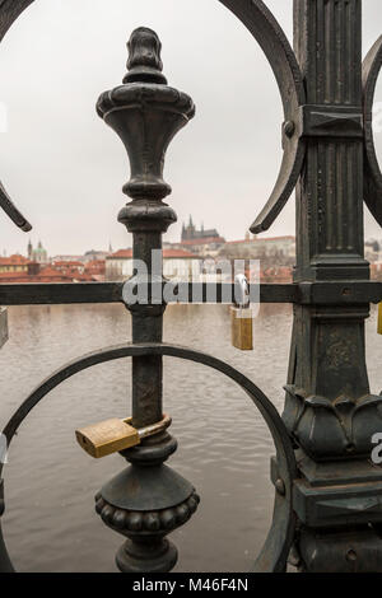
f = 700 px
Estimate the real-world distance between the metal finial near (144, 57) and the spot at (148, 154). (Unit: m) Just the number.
0.072

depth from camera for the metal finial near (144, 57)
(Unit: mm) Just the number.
527

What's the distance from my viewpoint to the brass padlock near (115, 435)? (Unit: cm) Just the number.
51.3

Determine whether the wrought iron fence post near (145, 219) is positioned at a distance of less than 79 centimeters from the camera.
Yep.

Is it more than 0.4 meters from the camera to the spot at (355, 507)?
Yep.

